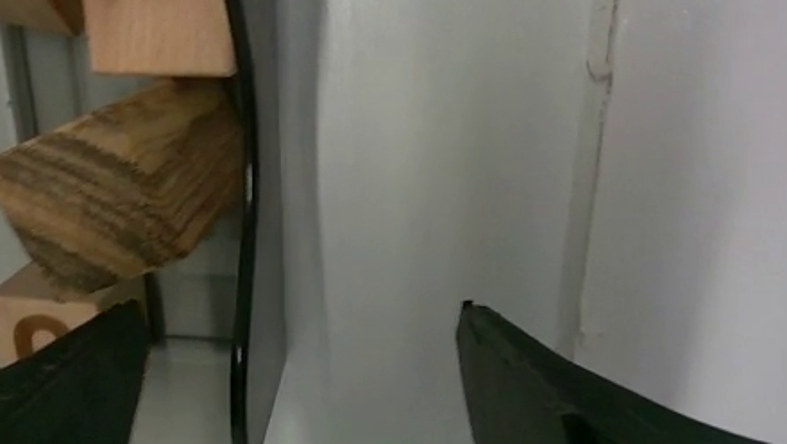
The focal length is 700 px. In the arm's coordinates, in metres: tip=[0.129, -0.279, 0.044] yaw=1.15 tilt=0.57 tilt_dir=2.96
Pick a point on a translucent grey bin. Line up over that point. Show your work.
Translucent grey bin: pixel (238, 396)
Spot straight below the gripper: (326, 257)
Error right in the image ≈ -0.010 m
Error up in the image ≈ -0.011 m
Image right, in the arm's axes = (cos(yaw), sin(yaw)) = (cos(1.15), sin(1.15)) = (0.408, 0.913)
Image up, in the arm's axes = (-sin(yaw), cos(yaw)) = (-0.913, 0.408)
Move = error right * image right + error up * image up = -0.010 * (0.408, 0.913) + (-0.011) * (-0.913, 0.408) = (0.006, -0.014) m
Goal = tip + move = (0.129, -0.279) + (0.006, -0.014) = (0.135, -0.293) m
Distance to move = sqrt(0.006^2 + (-0.014)^2) = 0.015 m
Lined up already (within 0.02 m)? 0.015 < 0.02, so yes
